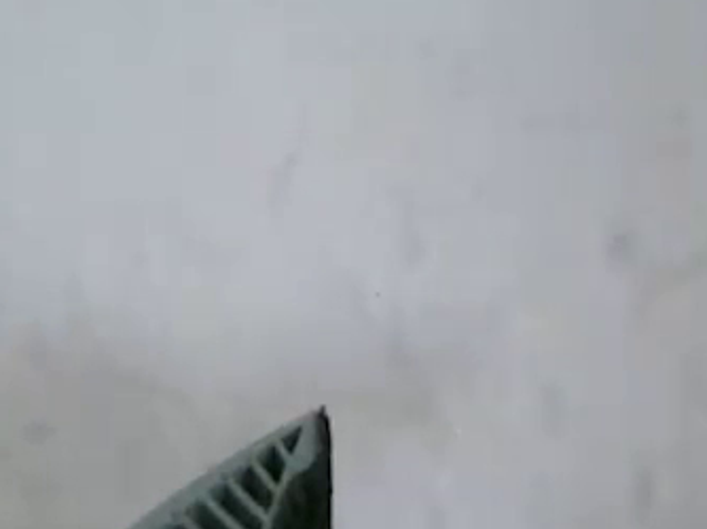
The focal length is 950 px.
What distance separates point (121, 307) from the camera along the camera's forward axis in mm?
194

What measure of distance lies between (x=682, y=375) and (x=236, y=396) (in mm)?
87

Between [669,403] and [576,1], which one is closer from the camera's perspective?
[669,403]

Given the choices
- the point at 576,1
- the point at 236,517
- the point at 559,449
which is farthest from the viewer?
the point at 576,1

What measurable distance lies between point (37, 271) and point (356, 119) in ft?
0.238

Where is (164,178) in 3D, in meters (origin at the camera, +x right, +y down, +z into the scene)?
(-0.039, -0.018, 0.200)

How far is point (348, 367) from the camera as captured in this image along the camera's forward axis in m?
0.188

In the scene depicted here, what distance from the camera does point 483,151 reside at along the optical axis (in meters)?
0.198

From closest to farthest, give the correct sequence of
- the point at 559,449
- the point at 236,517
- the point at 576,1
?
the point at 236,517 < the point at 559,449 < the point at 576,1

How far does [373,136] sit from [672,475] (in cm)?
8.9

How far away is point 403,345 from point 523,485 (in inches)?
1.38

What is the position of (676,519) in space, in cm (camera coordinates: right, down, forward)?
(6.0, 4.7, 17.6)

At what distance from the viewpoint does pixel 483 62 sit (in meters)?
0.203

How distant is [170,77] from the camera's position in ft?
0.677

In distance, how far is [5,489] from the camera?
18.6cm

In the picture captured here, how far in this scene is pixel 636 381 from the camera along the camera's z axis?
0.183 meters

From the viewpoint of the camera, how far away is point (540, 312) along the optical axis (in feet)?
0.617

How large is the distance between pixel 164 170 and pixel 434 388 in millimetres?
72

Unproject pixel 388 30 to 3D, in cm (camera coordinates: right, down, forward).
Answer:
(0.8, -5.0, 20.6)

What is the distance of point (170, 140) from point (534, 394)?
0.092 meters

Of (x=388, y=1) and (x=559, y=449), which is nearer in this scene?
(x=559, y=449)

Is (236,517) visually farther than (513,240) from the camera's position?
No

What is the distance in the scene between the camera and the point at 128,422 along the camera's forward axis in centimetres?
18.8
